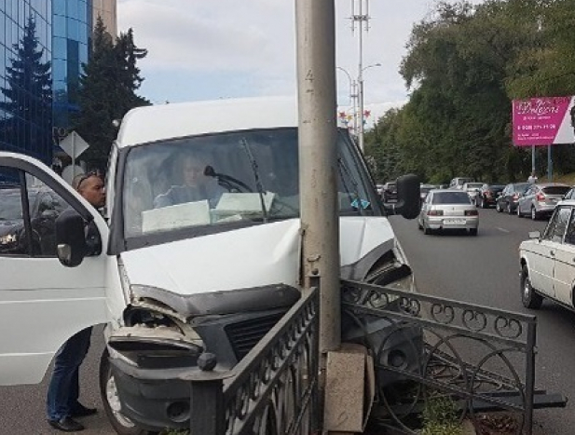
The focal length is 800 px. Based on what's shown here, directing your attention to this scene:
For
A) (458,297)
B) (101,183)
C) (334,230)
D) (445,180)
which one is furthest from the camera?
(445,180)

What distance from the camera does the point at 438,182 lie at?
258 ft

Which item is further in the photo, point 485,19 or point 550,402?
point 485,19

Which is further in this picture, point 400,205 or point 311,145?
point 400,205

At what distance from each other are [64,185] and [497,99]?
197 ft

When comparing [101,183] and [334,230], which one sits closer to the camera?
[334,230]

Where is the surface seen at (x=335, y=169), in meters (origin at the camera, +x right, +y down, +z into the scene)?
(0.31, -0.31, 5.34)

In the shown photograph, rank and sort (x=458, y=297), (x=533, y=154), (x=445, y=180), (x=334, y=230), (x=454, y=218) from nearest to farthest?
(x=334, y=230)
(x=458, y=297)
(x=454, y=218)
(x=533, y=154)
(x=445, y=180)

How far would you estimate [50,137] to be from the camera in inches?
2184

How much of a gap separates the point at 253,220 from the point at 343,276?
2.45ft

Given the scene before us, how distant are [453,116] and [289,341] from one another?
66.6 m

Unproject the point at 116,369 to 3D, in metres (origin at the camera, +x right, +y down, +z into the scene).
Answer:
(-1.04, 0.93, 4.89)

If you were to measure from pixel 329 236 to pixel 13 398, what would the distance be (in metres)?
3.41

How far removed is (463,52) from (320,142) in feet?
184

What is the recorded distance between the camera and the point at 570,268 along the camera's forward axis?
904 centimetres

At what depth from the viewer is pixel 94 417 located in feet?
20.6

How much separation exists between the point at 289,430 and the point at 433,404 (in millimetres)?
1670

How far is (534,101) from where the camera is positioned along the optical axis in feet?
151

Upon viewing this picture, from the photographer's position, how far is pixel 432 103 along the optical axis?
67699mm

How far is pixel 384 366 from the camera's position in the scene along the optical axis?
16.7 ft

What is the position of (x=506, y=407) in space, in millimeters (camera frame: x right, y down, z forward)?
(1285, 1116, 4770)

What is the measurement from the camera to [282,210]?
578 cm

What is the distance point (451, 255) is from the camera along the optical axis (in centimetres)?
1906
